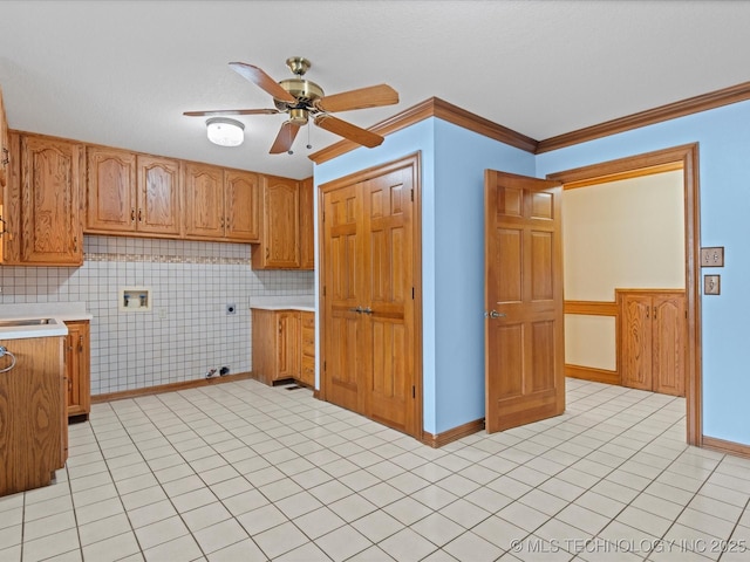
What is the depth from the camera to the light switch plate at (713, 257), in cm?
285.5
